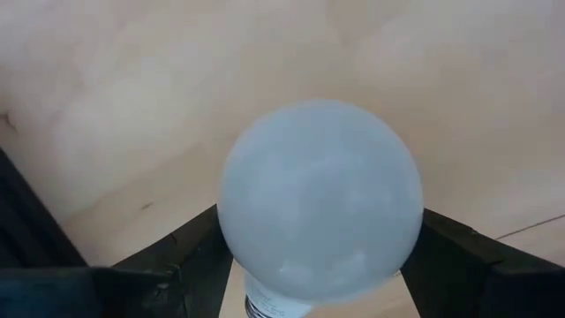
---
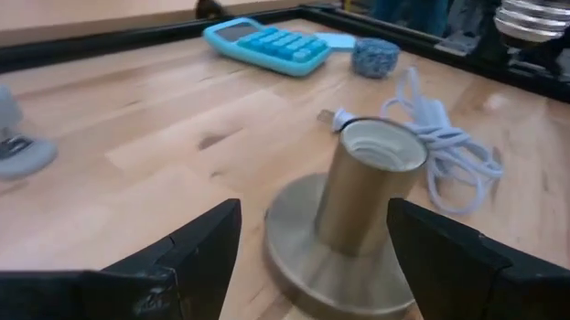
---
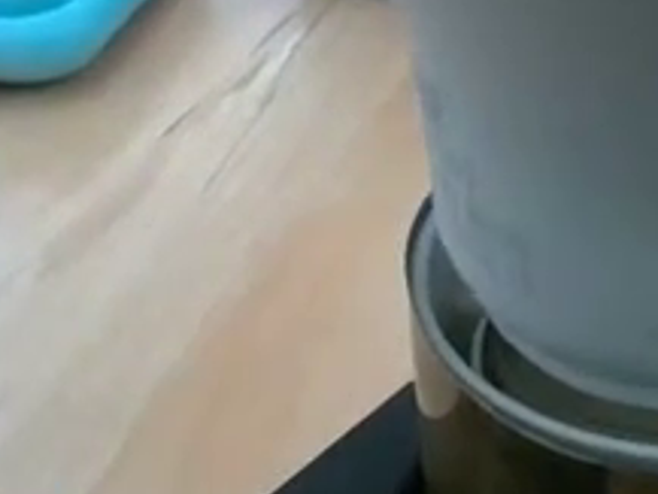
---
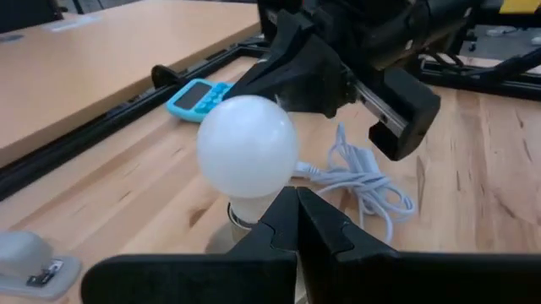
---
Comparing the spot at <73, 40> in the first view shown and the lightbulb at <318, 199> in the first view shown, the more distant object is the spot at <73, 40> in the first view shown.
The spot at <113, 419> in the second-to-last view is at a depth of 168 mm.
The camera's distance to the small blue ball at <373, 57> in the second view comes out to 382 mm.
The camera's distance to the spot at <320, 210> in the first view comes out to 69 mm.
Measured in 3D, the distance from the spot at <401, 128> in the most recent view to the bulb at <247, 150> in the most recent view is 107 mm.
